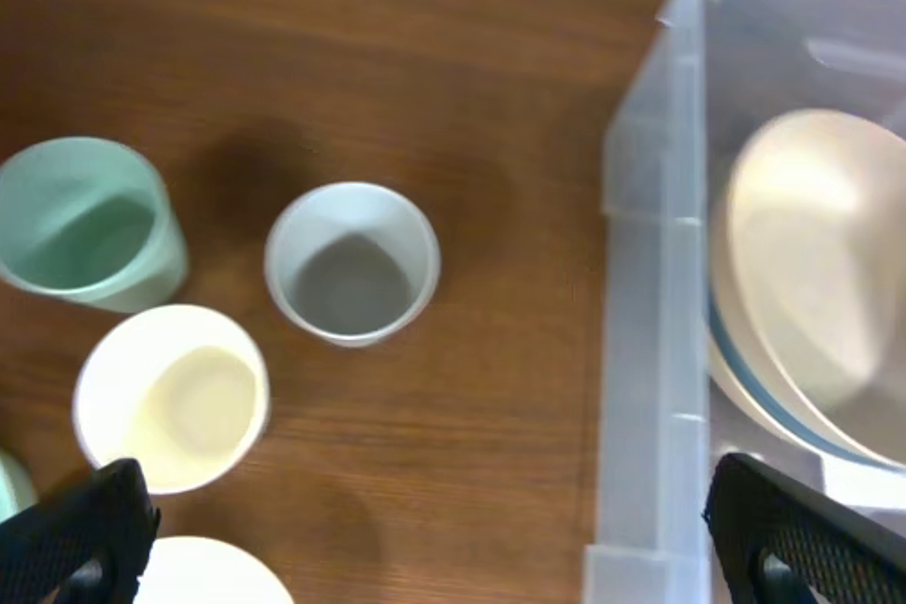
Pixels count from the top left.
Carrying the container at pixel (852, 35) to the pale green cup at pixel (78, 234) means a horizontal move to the left in the frame.
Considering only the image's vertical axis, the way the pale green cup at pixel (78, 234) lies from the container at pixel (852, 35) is down.
